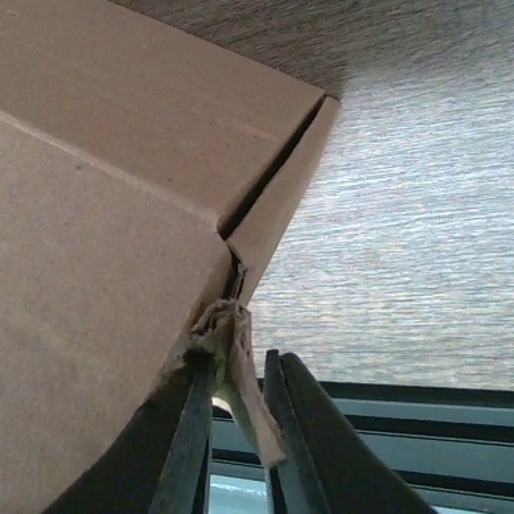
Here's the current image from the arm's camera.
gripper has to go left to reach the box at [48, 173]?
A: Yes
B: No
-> A
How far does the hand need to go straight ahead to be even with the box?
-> 1.0 cm
